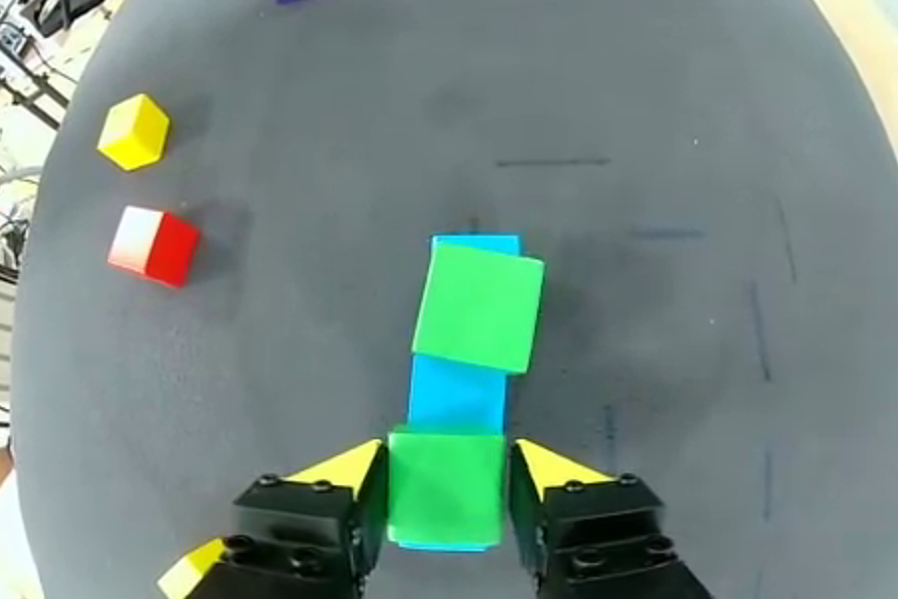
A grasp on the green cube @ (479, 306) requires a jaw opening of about 2.9 cm.
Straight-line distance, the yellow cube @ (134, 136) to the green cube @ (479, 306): 20.8 cm.
